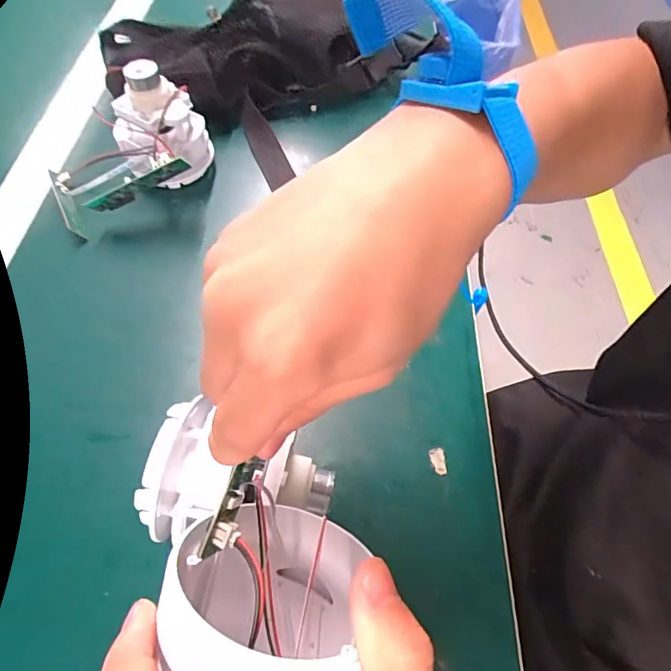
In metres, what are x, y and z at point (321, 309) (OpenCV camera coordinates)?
(-0.004, -0.007, 0.118)

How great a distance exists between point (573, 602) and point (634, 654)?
3.4 cm

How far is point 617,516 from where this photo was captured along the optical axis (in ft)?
0.89

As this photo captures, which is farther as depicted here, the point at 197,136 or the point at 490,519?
the point at 197,136

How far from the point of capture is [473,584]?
0.24 metres

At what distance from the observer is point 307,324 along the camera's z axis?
0.386 feet

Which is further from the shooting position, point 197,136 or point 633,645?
point 197,136

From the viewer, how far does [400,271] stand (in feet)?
0.41

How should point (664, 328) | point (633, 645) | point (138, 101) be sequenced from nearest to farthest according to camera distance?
point (633, 645)
point (664, 328)
point (138, 101)

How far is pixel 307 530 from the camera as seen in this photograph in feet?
0.64

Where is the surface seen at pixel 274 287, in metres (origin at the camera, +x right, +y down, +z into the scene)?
(-0.016, -0.013, 0.122)

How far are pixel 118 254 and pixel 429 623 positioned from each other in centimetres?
32.0

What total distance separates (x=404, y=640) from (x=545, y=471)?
0.696 ft

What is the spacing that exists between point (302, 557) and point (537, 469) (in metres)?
0.18

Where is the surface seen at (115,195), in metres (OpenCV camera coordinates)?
(-0.158, -0.100, 0.326)

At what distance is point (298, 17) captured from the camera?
0.41m

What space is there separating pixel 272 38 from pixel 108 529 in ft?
1.35

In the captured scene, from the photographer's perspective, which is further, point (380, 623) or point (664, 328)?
point (664, 328)

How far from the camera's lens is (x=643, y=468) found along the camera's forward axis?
274mm

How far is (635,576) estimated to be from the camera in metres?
0.25

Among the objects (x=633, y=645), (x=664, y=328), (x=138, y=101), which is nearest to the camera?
(x=633, y=645)

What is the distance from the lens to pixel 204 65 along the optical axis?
399 millimetres
